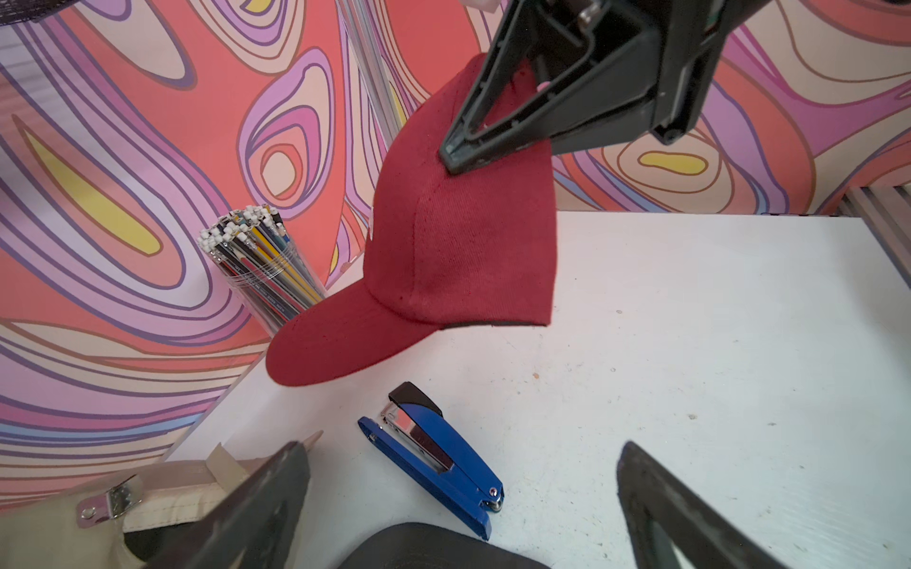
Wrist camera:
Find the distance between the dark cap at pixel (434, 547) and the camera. 24.0 cm
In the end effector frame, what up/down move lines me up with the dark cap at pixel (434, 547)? down 19.0 cm
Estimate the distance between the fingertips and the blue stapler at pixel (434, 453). 21.0 cm
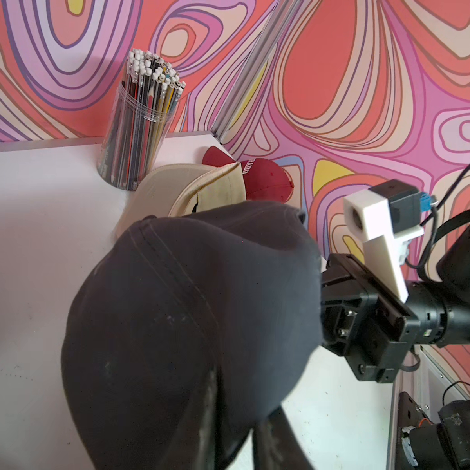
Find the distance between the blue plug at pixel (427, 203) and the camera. 20.3 cm
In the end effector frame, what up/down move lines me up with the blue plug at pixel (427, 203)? up 1.4 cm
